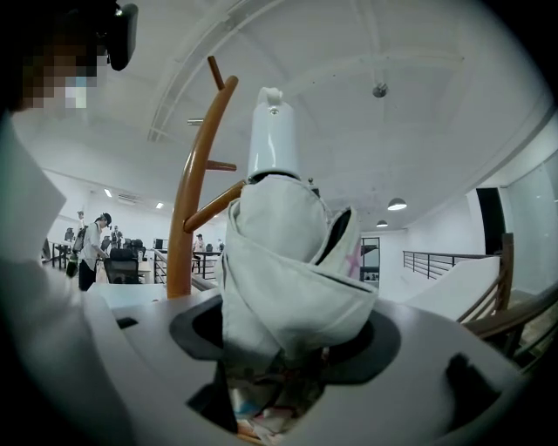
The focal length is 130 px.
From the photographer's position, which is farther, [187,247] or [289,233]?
[187,247]

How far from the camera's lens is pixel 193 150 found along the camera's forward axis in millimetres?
165

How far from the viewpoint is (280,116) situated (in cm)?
7.7

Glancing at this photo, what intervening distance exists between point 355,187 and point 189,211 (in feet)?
14.701

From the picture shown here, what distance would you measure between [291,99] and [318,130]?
82.6 centimetres

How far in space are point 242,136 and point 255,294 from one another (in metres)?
3.159

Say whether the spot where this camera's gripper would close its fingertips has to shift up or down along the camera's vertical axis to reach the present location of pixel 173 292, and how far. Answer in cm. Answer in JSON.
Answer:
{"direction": "down", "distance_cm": 3.1}

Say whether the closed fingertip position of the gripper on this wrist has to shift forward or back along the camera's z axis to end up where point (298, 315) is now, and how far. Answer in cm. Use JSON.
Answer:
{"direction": "back", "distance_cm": 5.2}

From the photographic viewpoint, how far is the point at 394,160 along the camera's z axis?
7.951 feet

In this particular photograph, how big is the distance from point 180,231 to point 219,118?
0.701 ft

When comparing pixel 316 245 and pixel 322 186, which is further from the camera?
pixel 322 186

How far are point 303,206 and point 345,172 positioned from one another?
3895 millimetres

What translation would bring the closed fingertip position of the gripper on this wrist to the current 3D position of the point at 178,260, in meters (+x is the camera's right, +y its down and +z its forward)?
(-0.115, -0.007, 0.024)

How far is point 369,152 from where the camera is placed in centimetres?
246.5

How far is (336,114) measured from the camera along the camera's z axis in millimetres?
1904

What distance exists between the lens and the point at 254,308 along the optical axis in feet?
0.192

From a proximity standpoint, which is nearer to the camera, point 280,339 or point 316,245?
point 280,339

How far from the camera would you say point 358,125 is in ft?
6.521

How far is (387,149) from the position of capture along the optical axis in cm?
223.1

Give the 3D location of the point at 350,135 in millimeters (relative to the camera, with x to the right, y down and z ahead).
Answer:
(1421, -1794, 2242)

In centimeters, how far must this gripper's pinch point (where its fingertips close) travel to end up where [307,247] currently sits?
5.6

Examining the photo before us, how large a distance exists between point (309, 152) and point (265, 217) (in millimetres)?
3355

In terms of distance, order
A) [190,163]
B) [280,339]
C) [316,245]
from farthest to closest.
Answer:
[190,163], [316,245], [280,339]

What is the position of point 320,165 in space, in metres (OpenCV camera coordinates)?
(1.031, -1.504, 3.215)

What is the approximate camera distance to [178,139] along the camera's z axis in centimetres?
215.0

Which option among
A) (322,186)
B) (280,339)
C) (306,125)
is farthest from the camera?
(322,186)

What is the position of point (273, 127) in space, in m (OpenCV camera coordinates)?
(-0.005, -0.062, 0.075)
